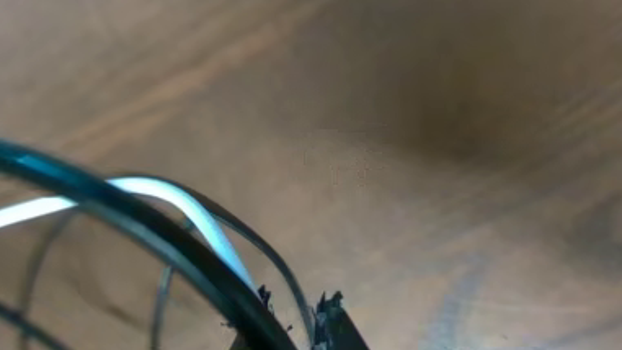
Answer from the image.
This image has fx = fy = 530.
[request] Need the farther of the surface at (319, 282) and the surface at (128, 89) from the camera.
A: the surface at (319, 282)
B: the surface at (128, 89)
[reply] B
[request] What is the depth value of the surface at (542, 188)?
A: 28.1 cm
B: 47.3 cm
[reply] A
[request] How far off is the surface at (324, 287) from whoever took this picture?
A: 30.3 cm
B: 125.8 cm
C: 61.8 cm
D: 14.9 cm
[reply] A
